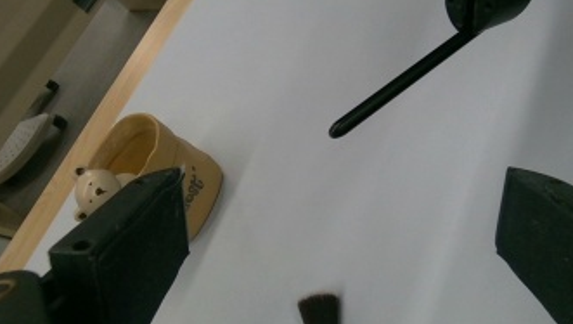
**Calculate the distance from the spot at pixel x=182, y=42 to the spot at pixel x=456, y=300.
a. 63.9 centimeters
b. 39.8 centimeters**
b.

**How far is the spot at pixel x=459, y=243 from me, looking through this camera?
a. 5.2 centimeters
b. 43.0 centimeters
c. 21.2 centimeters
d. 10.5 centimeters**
c.

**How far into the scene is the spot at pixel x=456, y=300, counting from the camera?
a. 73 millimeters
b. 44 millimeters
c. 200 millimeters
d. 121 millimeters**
c.

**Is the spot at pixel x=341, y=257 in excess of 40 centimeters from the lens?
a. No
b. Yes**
a.

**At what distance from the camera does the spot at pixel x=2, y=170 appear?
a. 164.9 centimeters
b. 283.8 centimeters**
a.

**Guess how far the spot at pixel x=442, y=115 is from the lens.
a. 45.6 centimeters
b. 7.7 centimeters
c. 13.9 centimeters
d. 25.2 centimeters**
d.

